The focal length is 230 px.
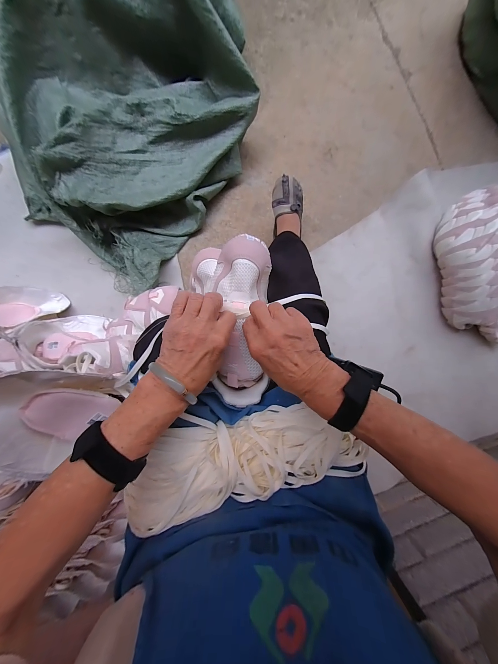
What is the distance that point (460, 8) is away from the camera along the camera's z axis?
856 millimetres

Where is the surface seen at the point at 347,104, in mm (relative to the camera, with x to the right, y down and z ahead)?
(335, -778, 791)

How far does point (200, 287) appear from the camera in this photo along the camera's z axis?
0.434m

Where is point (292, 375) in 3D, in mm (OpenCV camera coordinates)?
(46, 47, 249)

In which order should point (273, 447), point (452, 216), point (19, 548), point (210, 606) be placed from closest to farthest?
point (19, 548) < point (210, 606) < point (273, 447) < point (452, 216)

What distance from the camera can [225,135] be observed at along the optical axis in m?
0.633

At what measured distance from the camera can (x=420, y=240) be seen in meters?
0.745

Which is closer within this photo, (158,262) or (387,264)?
(158,262)

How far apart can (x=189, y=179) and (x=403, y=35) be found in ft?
3.156

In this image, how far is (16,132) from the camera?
543 millimetres

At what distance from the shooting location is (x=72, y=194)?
57.0cm

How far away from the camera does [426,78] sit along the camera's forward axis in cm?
80.6

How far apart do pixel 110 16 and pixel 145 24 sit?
0.241 feet

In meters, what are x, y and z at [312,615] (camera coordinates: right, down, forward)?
(0.050, 0.224, 0.183)

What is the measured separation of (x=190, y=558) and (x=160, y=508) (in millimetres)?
83

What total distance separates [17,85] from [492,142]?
1.399m

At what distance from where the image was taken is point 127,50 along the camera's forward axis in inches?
21.97

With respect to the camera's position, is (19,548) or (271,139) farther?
(271,139)

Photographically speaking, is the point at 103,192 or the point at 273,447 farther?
the point at 103,192

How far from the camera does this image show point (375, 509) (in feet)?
1.092

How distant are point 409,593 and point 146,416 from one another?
0.658 meters

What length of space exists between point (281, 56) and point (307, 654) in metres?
1.318

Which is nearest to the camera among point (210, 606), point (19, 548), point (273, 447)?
point (19, 548)
